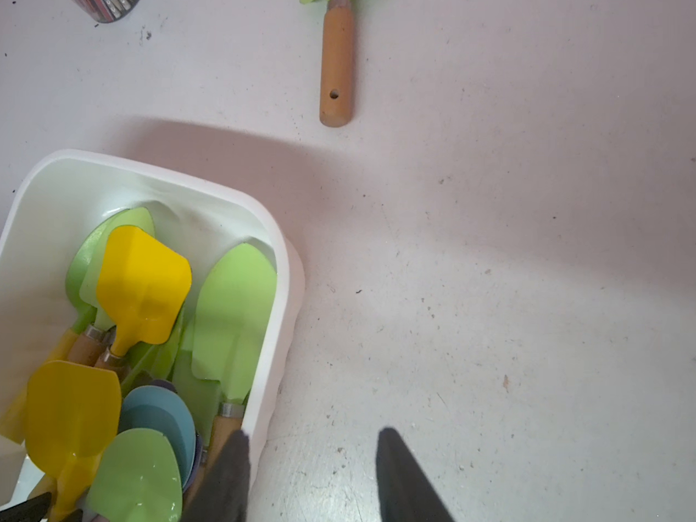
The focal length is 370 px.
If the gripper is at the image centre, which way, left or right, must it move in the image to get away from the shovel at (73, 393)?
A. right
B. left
A
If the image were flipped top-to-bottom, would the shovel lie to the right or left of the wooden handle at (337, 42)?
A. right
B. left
B
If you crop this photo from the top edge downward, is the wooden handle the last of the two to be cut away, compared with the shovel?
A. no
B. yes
A
